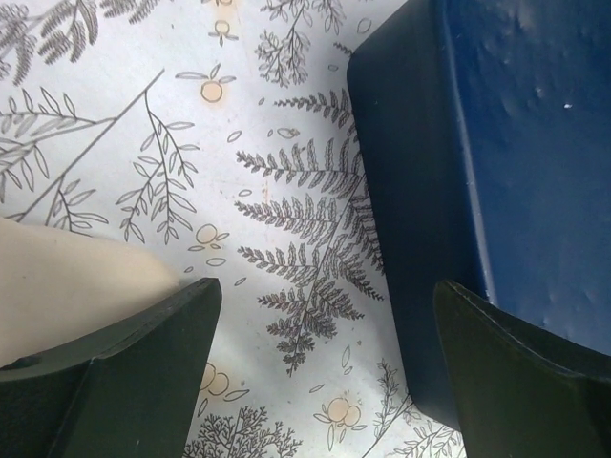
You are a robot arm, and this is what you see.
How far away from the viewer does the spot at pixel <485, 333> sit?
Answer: 3.8 in
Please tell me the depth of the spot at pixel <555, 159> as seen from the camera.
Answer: 5.8 in
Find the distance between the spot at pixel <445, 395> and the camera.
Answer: 6.2 in
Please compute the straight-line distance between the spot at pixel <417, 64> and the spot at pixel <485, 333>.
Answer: 3.8 in
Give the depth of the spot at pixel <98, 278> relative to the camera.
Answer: 4.8 in
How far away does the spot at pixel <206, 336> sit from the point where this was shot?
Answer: 5.4 in
